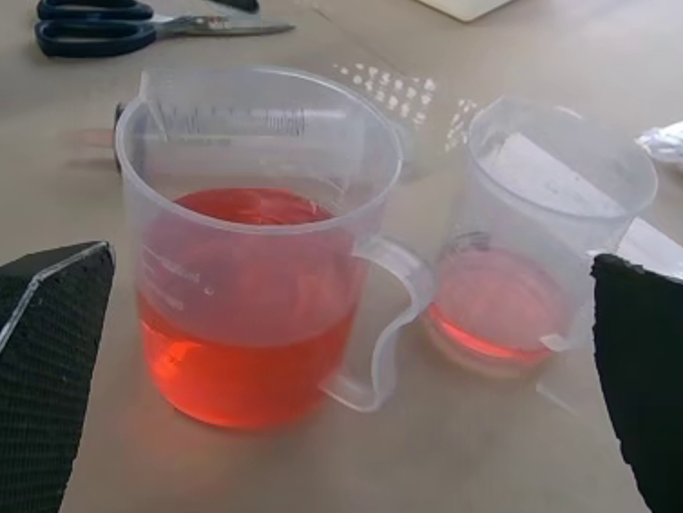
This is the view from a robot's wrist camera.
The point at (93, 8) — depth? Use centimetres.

Approx. 42.0 centimetres

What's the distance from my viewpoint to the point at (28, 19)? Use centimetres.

Approx. 42.1 centimetres

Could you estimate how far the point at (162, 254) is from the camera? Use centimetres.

Approx. 20.0 centimetres

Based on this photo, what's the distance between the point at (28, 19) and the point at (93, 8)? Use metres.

Approx. 0.042 metres

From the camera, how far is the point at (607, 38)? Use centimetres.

Approx. 52.9 centimetres

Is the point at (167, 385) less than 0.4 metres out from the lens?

Yes

